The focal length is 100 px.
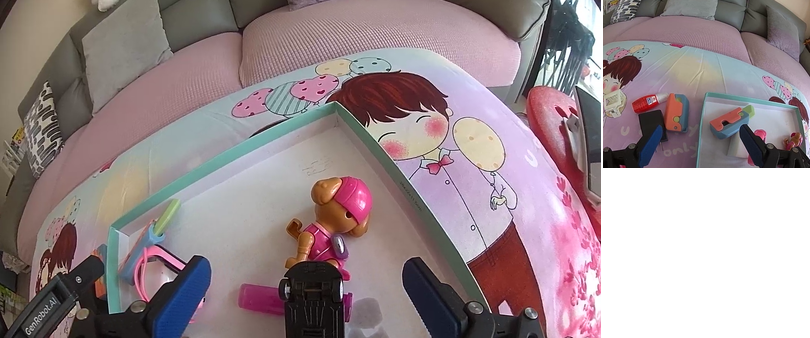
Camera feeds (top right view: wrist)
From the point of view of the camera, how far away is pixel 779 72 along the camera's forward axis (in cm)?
39.3

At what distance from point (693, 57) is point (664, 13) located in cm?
59.7

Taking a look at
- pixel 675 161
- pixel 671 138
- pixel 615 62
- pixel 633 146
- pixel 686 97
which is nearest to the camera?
pixel 633 146

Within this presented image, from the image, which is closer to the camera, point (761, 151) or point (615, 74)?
point (761, 151)

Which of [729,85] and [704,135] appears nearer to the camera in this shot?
[704,135]

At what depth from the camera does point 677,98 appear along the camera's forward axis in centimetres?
17.5

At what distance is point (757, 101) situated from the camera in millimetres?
196

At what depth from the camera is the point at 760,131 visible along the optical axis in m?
0.128

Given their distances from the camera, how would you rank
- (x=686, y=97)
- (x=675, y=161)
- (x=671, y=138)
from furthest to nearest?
(x=686, y=97) → (x=671, y=138) → (x=675, y=161)

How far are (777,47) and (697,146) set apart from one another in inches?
32.43

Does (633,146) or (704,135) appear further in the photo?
(704,135)

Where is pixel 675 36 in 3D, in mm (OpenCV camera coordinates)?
(-123, -204, 380)

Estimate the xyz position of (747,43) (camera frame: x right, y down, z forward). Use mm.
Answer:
(258, -262, 567)

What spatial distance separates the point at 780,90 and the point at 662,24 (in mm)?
619

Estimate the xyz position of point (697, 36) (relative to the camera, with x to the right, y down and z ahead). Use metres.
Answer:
(-0.036, -0.203, 0.399)

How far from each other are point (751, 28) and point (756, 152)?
0.898 metres

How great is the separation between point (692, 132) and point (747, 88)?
0.569ft

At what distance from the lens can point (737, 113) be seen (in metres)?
0.168

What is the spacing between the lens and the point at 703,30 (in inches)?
17.98

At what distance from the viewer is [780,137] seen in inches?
6.68

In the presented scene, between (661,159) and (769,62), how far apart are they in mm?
522

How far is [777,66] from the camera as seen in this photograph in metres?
0.406

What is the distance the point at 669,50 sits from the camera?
0.290 m
